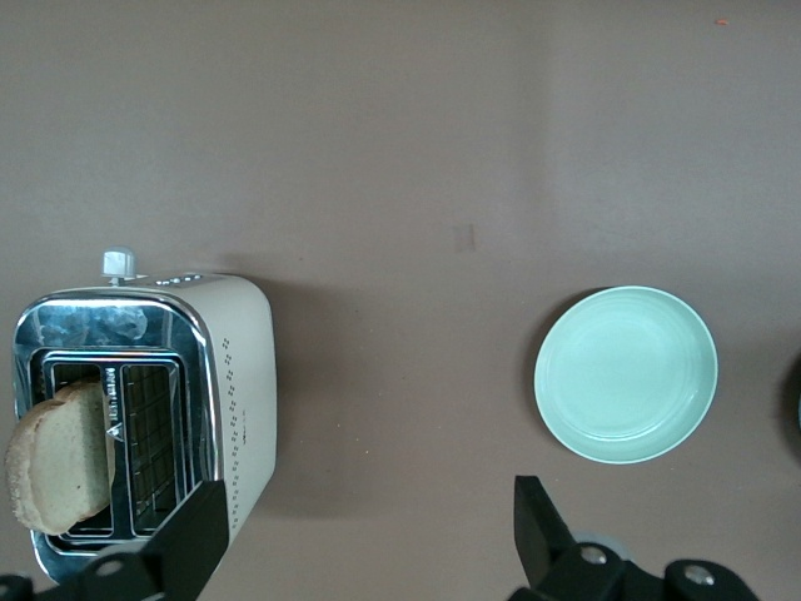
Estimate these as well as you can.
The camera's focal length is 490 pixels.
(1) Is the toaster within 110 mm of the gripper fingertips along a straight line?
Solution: no
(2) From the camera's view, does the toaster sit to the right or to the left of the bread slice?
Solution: right
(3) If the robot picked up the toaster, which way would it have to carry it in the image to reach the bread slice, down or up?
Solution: down
